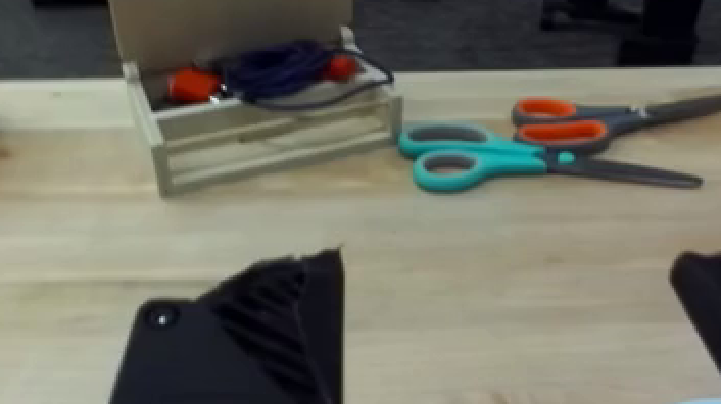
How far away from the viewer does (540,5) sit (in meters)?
3.152

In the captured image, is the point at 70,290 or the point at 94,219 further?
the point at 94,219

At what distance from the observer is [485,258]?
0.459m

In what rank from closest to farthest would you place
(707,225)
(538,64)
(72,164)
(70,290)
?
(70,290)
(707,225)
(72,164)
(538,64)

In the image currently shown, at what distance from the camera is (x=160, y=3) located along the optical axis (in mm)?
539

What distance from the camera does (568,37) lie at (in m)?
2.881

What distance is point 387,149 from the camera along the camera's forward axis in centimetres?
56.0

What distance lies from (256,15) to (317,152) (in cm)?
12.2

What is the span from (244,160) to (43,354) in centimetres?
19.7

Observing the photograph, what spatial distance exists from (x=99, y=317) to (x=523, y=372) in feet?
0.770

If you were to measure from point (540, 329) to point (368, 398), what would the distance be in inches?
4.16

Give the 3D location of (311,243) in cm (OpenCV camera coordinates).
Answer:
(-3.1, 2.7, 46.9)

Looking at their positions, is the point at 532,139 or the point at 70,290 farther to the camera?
the point at 532,139

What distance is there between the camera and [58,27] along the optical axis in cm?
301.6

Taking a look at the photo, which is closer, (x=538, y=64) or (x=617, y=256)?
(x=617, y=256)

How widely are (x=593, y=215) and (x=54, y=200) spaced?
364mm

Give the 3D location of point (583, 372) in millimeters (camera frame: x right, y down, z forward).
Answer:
(114, 88, 384)

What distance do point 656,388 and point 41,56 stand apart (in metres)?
2.834

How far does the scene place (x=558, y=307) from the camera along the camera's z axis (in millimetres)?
424

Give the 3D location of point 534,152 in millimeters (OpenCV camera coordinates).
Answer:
(124, -36, 536)

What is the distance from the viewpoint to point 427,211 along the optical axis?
1.635 feet

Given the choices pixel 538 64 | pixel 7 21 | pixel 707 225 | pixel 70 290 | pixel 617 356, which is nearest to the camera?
pixel 617 356

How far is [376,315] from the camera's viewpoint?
417mm
